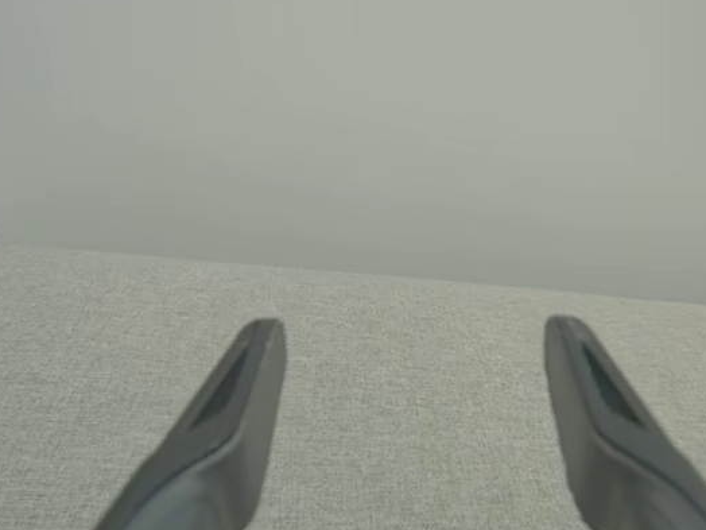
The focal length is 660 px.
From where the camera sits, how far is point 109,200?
70.5 cm

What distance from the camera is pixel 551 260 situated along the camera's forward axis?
706 millimetres

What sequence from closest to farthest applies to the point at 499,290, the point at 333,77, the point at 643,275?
the point at 499,290, the point at 333,77, the point at 643,275

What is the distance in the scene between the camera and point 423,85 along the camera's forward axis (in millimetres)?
627

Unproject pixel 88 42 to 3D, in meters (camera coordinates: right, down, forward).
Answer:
(-0.245, -0.206, 0.629)

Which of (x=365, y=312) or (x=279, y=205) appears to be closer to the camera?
(x=365, y=312)

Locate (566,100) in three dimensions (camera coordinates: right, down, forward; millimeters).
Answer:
(205, -158, 626)

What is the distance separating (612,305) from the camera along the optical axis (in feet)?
1.55

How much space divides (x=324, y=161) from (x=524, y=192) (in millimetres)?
208

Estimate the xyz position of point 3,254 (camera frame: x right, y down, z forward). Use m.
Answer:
(-0.232, -0.007, 0.447)

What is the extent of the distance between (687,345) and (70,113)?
0.59 metres

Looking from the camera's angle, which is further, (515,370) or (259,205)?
(259,205)

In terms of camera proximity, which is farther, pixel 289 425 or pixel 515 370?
pixel 515 370

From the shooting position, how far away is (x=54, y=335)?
0.35m

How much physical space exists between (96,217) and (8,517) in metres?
0.51

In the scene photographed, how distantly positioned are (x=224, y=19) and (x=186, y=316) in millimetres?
342

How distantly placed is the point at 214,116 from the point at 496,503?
496 mm

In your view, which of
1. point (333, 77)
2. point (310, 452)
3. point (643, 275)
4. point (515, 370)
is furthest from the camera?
point (643, 275)

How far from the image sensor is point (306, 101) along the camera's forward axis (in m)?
0.64

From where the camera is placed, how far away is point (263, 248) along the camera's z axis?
2.369 ft

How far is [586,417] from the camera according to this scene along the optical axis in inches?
3.24

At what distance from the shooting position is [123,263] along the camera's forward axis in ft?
1.46

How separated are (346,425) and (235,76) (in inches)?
16.89
